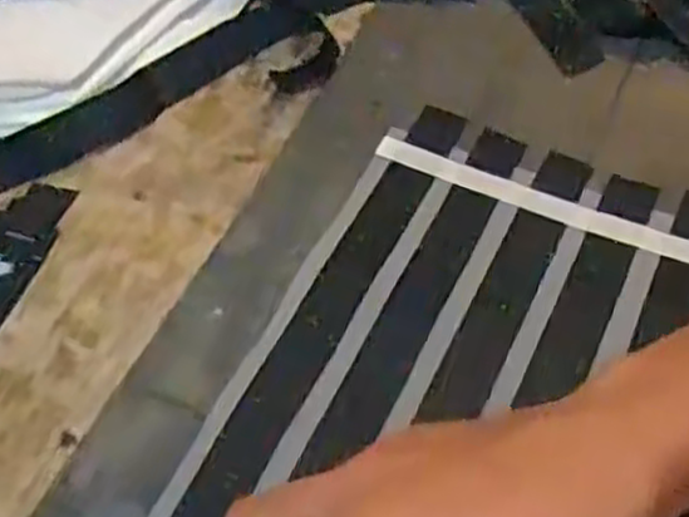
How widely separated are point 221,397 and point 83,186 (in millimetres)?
143

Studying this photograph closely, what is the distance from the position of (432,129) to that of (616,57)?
0.11 m

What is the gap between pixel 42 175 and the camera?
493 mm

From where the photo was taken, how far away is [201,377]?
42.0 centimetres

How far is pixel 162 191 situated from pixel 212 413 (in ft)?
0.40

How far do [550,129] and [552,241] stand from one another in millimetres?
65

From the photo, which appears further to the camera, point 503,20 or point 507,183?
point 503,20

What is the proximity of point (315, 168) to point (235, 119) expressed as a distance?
0.05m

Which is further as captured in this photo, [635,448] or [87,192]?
[87,192]

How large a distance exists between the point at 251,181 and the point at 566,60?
18.1 centimetres

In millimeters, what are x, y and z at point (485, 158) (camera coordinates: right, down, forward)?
(72, -51, 448)

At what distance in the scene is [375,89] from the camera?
48.0 centimetres

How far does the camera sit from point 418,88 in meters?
0.48

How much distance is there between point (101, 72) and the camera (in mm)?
490

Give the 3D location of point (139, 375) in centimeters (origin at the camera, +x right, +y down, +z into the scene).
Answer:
(-8.7, 5.0, 42.4)

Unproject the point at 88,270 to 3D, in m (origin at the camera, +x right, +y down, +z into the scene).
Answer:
(-0.118, 0.004, 0.455)

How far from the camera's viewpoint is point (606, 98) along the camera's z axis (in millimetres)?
456

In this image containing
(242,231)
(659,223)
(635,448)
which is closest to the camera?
(635,448)

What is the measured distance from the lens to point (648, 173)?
421 mm

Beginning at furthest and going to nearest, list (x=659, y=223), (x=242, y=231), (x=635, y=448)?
(x=242, y=231), (x=659, y=223), (x=635, y=448)

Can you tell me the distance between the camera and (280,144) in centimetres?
47.8

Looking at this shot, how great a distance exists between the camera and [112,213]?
46.9 cm
